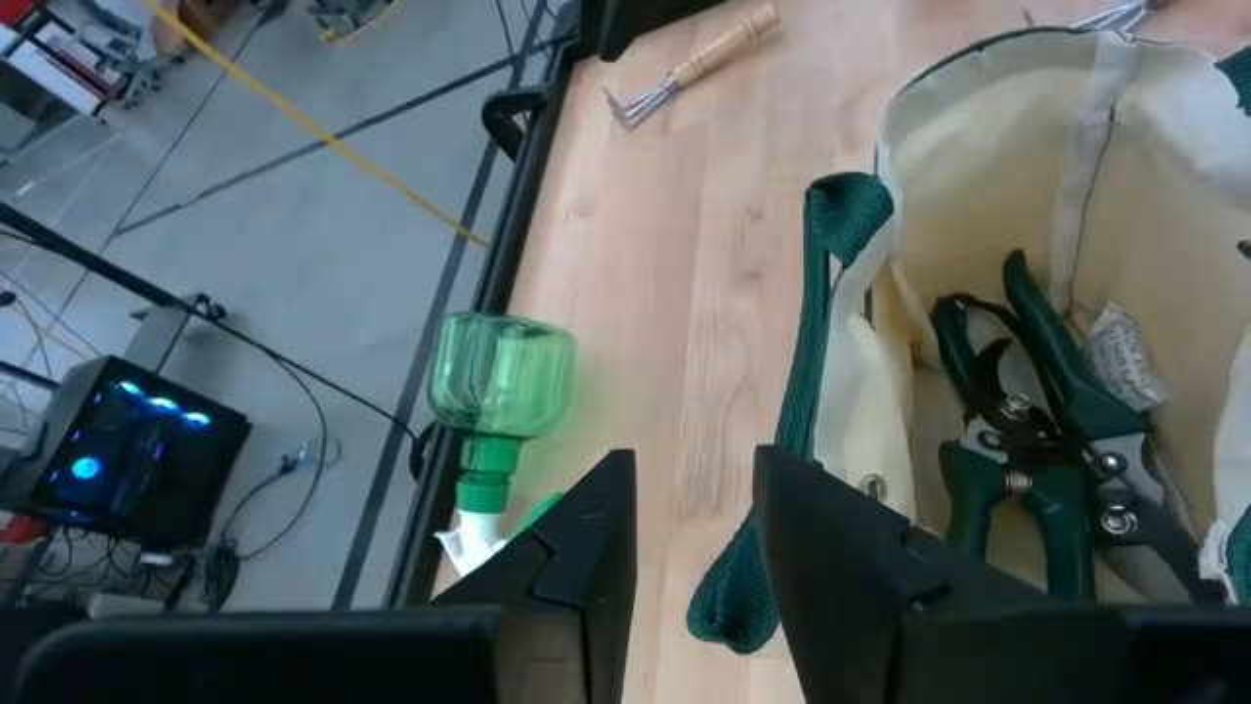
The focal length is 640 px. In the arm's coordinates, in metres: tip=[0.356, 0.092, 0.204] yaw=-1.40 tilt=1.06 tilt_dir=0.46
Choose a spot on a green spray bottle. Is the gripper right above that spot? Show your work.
Green spray bottle: at (501, 374)
Spot straight below the gripper: (891, 677)
Error right in the picture ≈ -0.168 m
Error up in the picture ≈ 0.165 m
Picture right, in the arm's axes = (cos(yaw), sin(yaw)) = (cos(-1.40), sin(-1.40)) = (0.170, -0.985)
Picture up, in the arm's axes = (-sin(yaw), cos(yaw)) = (0.985, 0.170)
Move = error right × picture right + error up × picture up = -0.168 × (0.170, -0.985) + 0.165 × (0.985, 0.170) = (0.134, 0.194) m
Goal = tip + move = (0.356, 0.092) + (0.134, 0.194) = (0.490, 0.286) m
Length of the move = √(0.134² + 0.194²) = 0.236 m
Lined up (within 0.02 m)? 0.236 ≥ 0.02, so no
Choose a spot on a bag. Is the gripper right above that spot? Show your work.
Bag: at (1066, 137)
Spot straight below the gripper: (891, 677)
Error right in the picture ≈ 0.111 m
Error up in the picture ≈ 0.140 m
Picture right, in the arm's axes = (cos(yaw), sin(yaw)) = (cos(-1.40), sin(-1.40)) = (0.170, -0.985)
Picture up, in the arm's axes = (-sin(yaw), cos(yaw)) = (0.985, 0.170)
Move = error right × picture right + error up × picture up = 0.111 × (0.170, -0.985) + 0.140 × (0.985, 0.170) = (0.157, -0.086) m
Goal = tip + move = (0.356, 0.092) + (0.157, -0.086) = (0.513, 0.006) m
Length of the move = √(0.157² + (-0.086)²) = 0.179 m
Lined up (within 0.02 m)? 0.179 ≥ 0.02, so no
